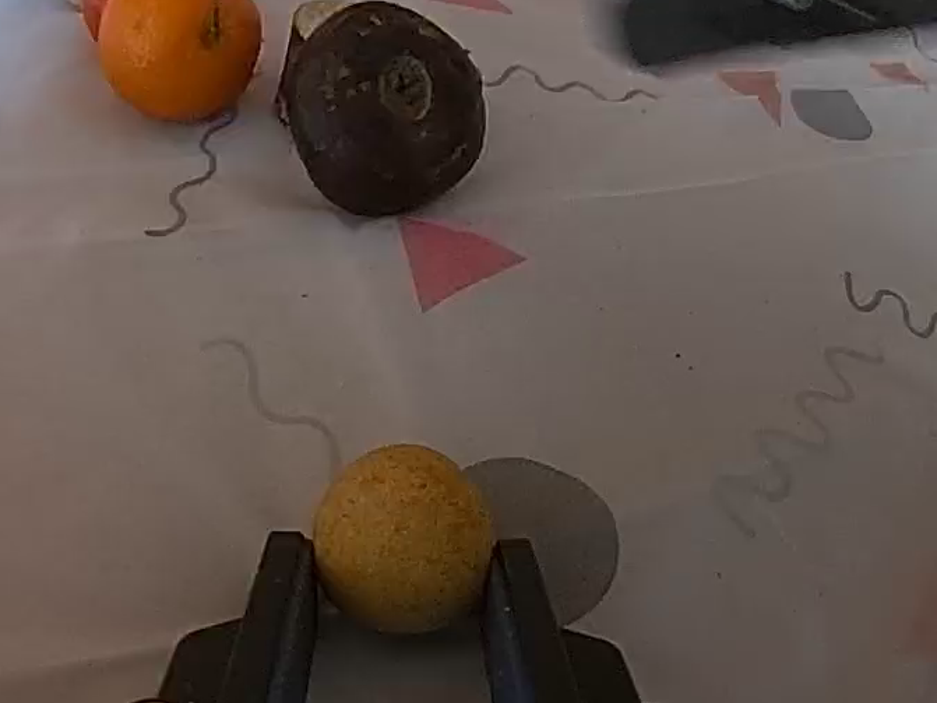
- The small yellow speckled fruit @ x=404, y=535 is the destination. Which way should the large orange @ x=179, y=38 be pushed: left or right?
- right
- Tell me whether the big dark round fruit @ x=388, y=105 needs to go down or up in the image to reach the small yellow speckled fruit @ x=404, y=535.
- down
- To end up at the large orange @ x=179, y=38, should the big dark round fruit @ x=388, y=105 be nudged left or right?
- left
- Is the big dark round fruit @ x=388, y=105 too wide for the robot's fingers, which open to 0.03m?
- yes
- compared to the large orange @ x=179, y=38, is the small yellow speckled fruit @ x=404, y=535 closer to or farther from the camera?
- closer
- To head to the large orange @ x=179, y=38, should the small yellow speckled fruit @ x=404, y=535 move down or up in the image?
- up
